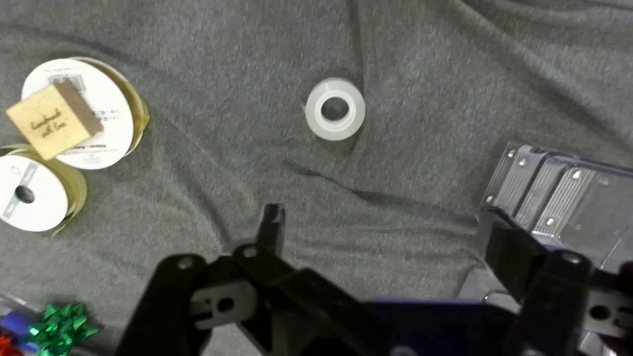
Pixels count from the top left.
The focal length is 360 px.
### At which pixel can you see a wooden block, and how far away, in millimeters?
(47,123), 326 millimetres

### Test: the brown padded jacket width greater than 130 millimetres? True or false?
I can't spot any brown padded jacket.

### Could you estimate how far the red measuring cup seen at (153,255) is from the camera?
I don't see a red measuring cup.

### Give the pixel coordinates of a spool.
(114,118)

